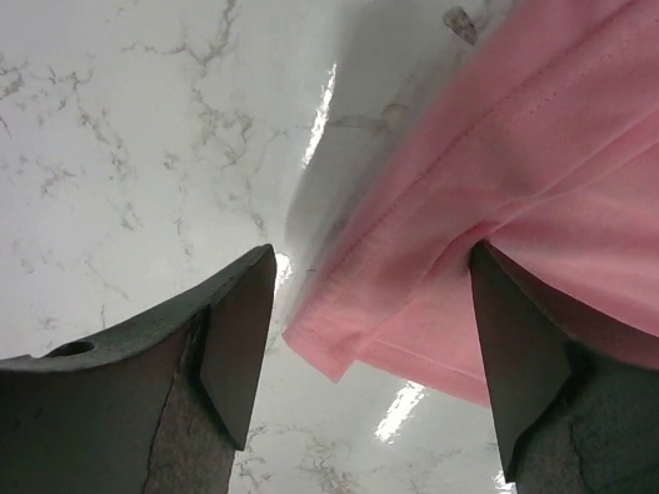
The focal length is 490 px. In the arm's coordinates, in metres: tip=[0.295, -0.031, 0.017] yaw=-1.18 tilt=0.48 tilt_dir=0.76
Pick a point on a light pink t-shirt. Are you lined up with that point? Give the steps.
Light pink t-shirt: at (594, 131)
Spot straight below the gripper: (370, 257)
Gap right in the image: about 0.057 m
Gap up in the image: about 0.044 m
Image right, in the arm's axes = (cos(yaw), sin(yaw)) = (cos(-1.18), sin(-1.18)) = (0.381, -0.925)
Image up, in the arm's axes = (-sin(yaw), cos(yaw)) = (0.925, 0.381)
Move = gap right * image right + gap up * image up = 0.057 * (0.381, -0.925) + 0.044 * (0.925, 0.381) = (0.062, -0.036) m
Goal = tip + move = (0.295, -0.031) + (0.062, -0.036) = (0.357, -0.067) m
Distance to move = sqrt(0.062^2 + (-0.036)^2) = 0.072 m
Lined up (within 0.02 m)? 0.072 >= 0.02, so no
